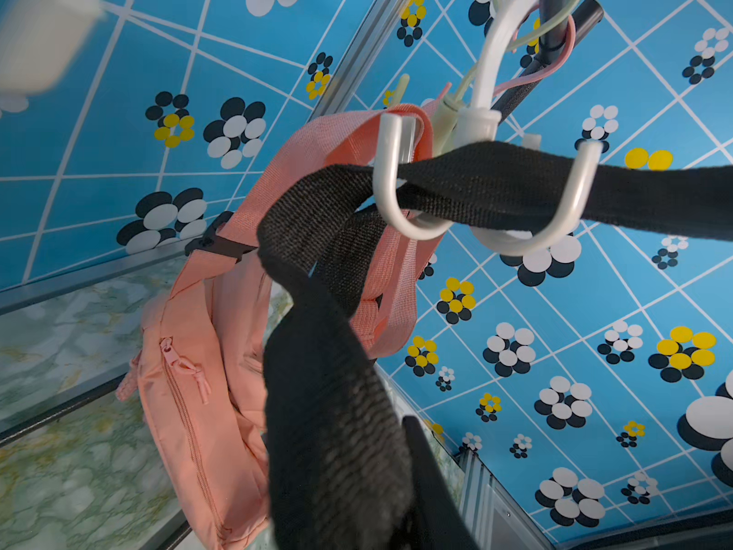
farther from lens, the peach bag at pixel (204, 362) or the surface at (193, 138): The surface at (193, 138)
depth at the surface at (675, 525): 583 millimetres
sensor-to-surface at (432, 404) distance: 768 millimetres
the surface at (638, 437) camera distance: 575 millimetres
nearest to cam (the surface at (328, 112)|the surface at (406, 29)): The surface at (406, 29)
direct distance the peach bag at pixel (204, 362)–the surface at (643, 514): 857 millimetres
